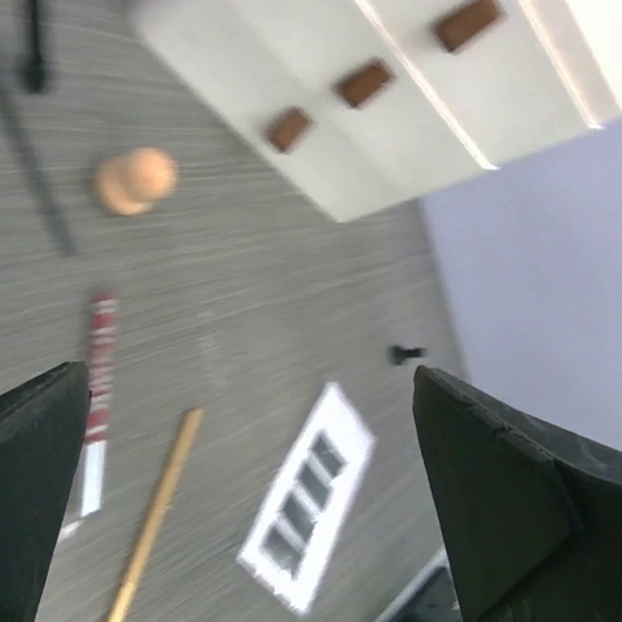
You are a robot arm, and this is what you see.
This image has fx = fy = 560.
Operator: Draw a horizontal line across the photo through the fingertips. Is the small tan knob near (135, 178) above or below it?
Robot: Above
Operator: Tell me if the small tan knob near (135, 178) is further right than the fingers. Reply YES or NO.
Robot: NO
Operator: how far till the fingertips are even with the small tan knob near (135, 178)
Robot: Roughly 0.20 m
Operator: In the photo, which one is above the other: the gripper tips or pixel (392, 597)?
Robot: The gripper tips
